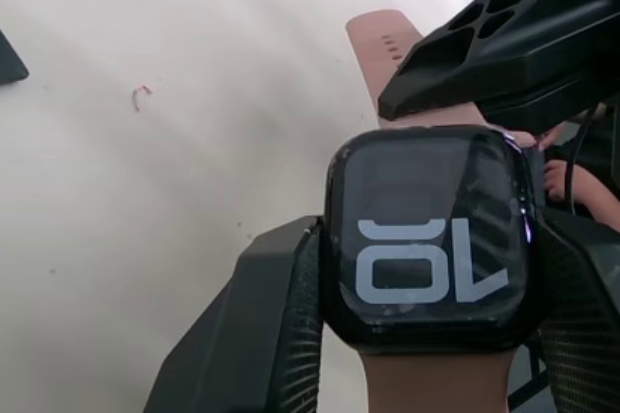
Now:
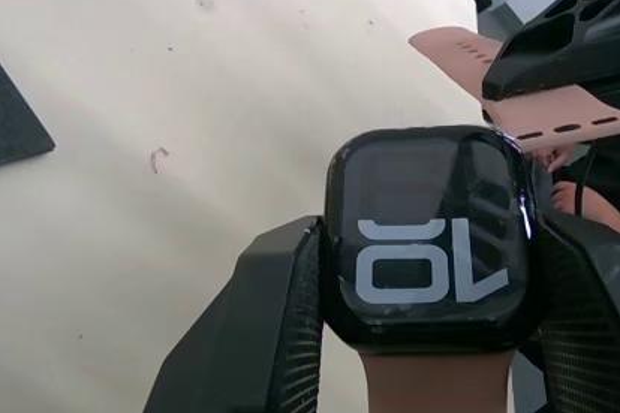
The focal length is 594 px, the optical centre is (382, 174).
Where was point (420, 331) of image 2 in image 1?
on the gripper
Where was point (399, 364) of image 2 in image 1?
on the gripper
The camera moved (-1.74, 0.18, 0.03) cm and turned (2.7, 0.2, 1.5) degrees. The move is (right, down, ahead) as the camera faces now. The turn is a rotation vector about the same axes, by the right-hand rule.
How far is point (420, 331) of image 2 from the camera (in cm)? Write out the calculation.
Same point in image 1: it moves with the camera, so can't triangulate
Depth by eye: about 8.5 cm
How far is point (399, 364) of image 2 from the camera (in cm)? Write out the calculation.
Same point in image 1: it moves with the camera, so can't triangulate
Depth by eye: about 9.1 cm
